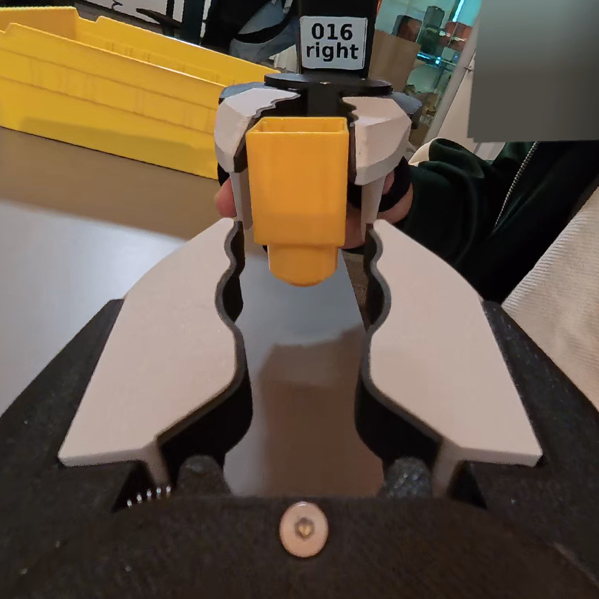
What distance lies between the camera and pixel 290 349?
0.267 m

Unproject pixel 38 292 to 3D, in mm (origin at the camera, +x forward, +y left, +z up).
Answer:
(246, 153, 6)

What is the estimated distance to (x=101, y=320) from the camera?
3.50 inches

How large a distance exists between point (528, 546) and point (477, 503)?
10 mm

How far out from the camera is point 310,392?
0.804 feet

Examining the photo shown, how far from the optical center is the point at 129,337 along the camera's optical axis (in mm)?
85

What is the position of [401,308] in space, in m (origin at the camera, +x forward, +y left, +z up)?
(0.089, -0.023, -0.001)

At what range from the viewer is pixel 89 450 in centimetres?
6.7

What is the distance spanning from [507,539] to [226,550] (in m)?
0.034

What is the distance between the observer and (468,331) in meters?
0.084

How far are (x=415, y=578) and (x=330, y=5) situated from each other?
0.827 feet

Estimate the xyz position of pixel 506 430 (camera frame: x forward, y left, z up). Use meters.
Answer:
(0.067, -0.033, -0.020)

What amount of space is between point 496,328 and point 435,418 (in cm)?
2.7

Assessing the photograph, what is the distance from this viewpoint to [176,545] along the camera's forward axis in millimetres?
53

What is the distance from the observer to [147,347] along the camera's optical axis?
0.083 meters

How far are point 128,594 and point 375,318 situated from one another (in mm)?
75

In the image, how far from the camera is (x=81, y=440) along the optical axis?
0.068 metres
